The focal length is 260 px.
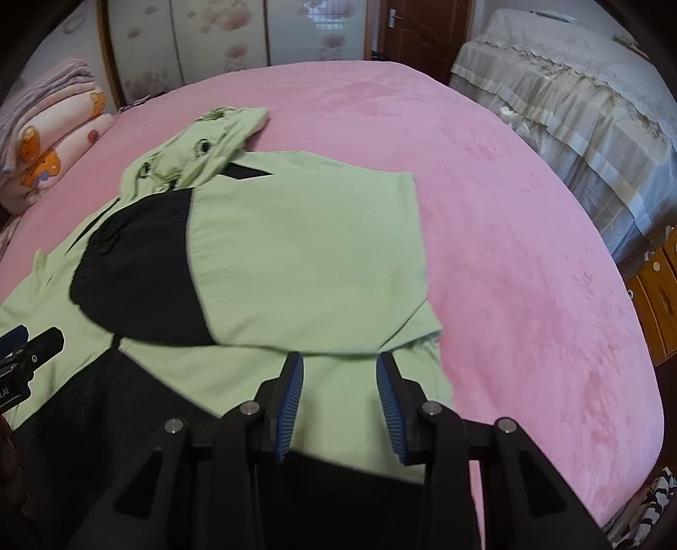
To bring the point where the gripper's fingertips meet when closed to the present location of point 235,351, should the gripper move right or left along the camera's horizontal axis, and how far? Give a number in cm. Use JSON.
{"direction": "left", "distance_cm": 7.6}

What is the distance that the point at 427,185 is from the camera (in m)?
0.283

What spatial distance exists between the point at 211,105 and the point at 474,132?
70.9 centimetres

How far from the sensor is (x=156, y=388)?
0.502ft

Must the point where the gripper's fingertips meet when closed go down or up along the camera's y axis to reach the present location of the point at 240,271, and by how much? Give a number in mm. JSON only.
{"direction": "up", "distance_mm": 53}

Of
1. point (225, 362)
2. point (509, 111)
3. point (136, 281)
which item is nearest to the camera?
point (225, 362)

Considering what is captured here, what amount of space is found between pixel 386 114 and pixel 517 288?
1.349 feet

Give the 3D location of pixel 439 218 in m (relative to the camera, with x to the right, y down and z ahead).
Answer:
(0.105, -0.076, 0.251)

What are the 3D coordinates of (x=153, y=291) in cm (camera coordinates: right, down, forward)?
(-17.1, 0.1, 19.4)

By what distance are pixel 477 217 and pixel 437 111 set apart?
15.05 inches

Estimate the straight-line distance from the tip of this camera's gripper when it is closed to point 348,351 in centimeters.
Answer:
4.3

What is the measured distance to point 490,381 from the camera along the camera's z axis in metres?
0.166

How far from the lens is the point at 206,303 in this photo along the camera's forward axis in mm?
195

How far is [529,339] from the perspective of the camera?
18.0 centimetres

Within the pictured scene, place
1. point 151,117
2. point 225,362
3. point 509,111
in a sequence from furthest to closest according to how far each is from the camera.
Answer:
point 509,111 → point 151,117 → point 225,362

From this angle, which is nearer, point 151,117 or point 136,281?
point 136,281

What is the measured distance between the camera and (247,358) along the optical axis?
17.1 cm

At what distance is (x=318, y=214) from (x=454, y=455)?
0.230 m

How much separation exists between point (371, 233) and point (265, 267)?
9.6 cm

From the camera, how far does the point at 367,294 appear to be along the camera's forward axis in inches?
7.52

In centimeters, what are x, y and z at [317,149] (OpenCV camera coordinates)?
(-3.2, -20.2, 33.1)

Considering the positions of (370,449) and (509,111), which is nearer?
(370,449)

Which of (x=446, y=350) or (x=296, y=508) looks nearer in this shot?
(x=296, y=508)

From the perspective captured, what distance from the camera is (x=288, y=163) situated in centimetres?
29.7

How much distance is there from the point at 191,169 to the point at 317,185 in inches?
7.49

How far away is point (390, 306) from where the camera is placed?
185 millimetres

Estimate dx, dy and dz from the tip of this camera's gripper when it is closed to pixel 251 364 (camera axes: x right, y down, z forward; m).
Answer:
(-0.062, 0.015, 0.039)
